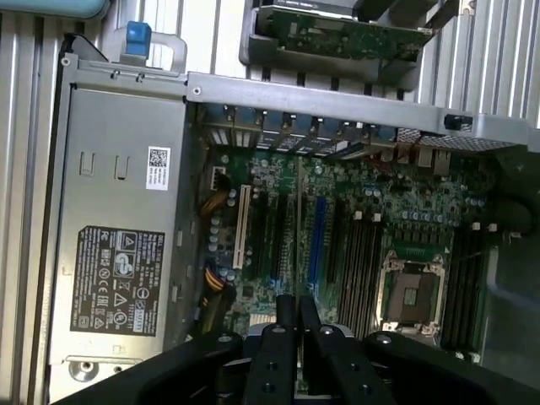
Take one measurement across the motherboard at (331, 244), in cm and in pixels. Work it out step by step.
Actual size ≈ 27.6 cm
Edge pixels: (205, 239), (452, 250)
Size in pixels = √((452 - 205)² + (250 - 239)²) = 247 px
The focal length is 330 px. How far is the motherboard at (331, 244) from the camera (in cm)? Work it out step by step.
Distance = focal length · actual size / size in pixels = 330 · 27.6 / 247 = 36.9 cm
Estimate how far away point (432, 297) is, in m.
0.374
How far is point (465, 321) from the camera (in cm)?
37.9
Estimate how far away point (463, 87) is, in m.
0.390
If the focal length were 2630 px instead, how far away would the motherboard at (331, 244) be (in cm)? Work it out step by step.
Distance = focal length · actual size / size in pixels = 2630 · 27.6 / 247 = 293.9 cm
